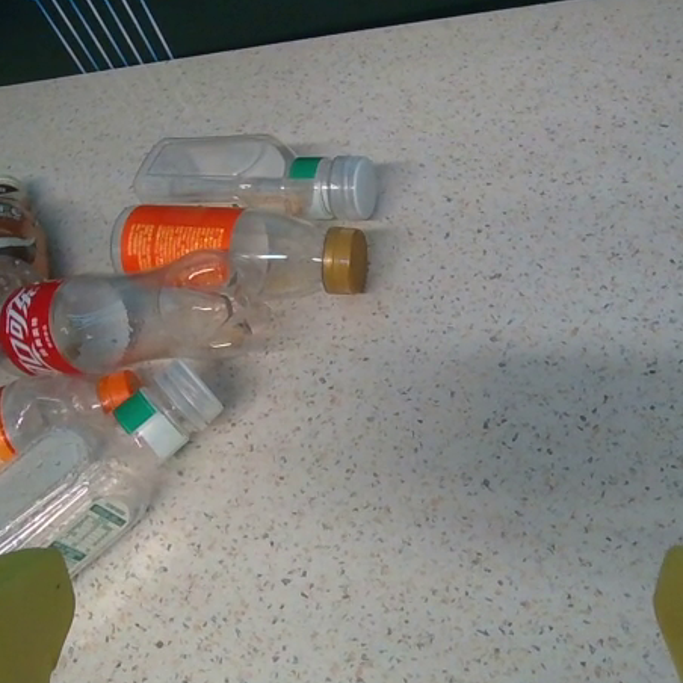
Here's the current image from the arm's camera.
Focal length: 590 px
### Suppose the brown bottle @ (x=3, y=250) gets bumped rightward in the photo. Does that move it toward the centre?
yes

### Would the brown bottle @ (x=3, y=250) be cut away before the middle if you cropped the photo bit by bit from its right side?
no

